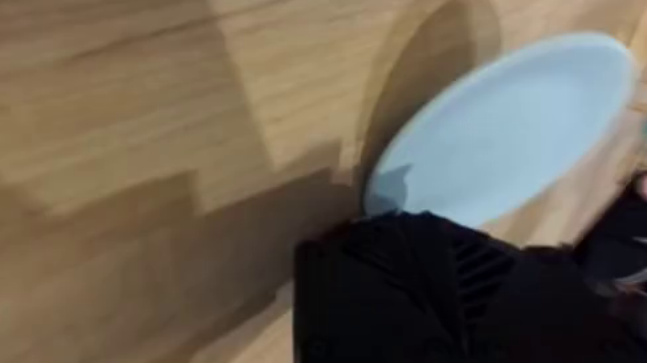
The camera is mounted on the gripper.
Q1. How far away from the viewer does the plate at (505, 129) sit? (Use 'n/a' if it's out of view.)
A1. About 20.3 cm.

